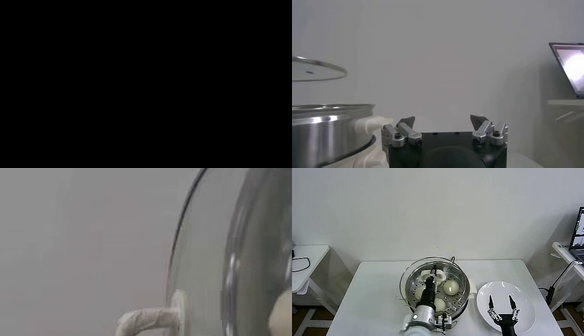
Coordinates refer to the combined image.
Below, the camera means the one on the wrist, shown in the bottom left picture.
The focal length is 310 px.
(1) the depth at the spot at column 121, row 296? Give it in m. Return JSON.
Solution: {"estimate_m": 0.548}
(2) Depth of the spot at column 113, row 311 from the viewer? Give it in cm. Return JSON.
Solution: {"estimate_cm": 54.2}
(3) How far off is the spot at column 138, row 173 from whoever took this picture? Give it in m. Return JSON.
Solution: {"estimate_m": 0.576}
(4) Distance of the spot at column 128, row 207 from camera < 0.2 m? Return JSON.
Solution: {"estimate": false}
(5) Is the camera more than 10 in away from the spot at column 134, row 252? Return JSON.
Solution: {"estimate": true}
